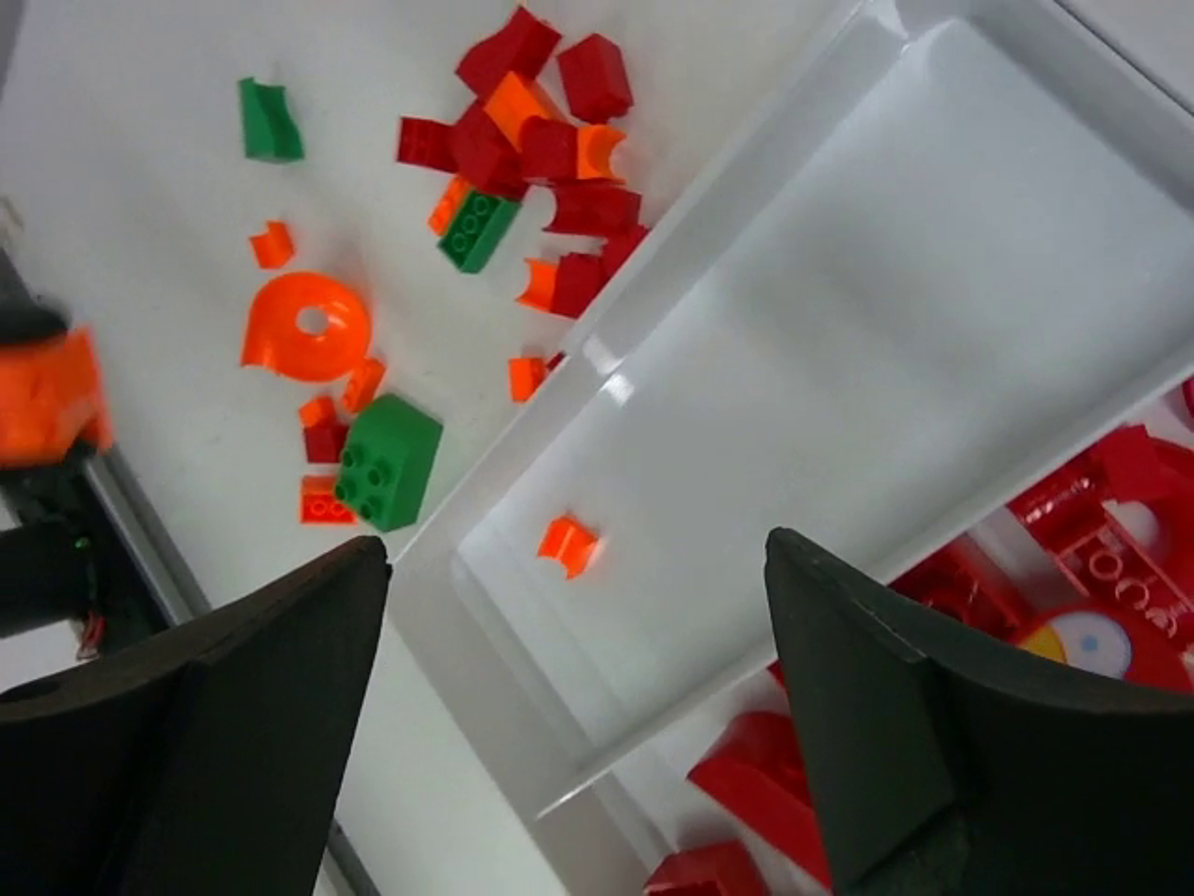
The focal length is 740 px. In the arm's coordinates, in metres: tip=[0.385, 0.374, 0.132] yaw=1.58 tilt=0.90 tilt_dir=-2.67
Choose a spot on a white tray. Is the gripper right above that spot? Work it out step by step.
White tray: at (922, 284)
Spot straight below the gripper: (735, 485)
Gap right in the picture ≈ 0.055 m
Gap up in the picture ≈ 0.058 m
Picture right, in the arm's axes = (cos(yaw), sin(yaw)) = (cos(1.58), sin(1.58)) = (-0.009, 1.000)
Picture up, in the arm's axes = (-sin(yaw), cos(yaw)) = (-1.000, -0.009)
Move = gap right * picture right + gap up * picture up = 0.055 * (-0.009, 1.000) + 0.058 * (-1.000, -0.009) = (-0.058, 0.054) m
New position = tip + move = (0.385, 0.374) + (-0.058, 0.054) = (0.327, 0.428) m
Distance to move = sqrt((-0.058)^2 + 0.054^2) = 0.079 m
Lined up (within 0.02 m)? 0.079 >= 0.02, so no
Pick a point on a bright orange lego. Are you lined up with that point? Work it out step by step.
Bright orange lego: at (569, 542)
Spot straight below the gripper: (735, 485)
Gap right in the picture ≈ -0.060 m
Gap up in the picture ≈ -0.023 m
Picture right, in the arm's axes = (cos(yaw), sin(yaw)) = (cos(1.58), sin(1.58)) = (-0.009, 1.000)
Picture up, in the arm's axes = (-sin(yaw), cos(yaw)) = (-1.000, -0.009)
Move = gap right * picture right + gap up * picture up = -0.060 * (-0.009, 1.000) + (-0.023) * (-1.000, -0.009) = (0.024, -0.060) m
New position = tip + move = (0.385, 0.374) + (0.024, -0.060) = (0.409, 0.314) m
Distance to move = sqrt(0.024^2 + (-0.060)^2) = 0.065 m
Lined up (within 0.02 m)? 0.065 >= 0.02, so no
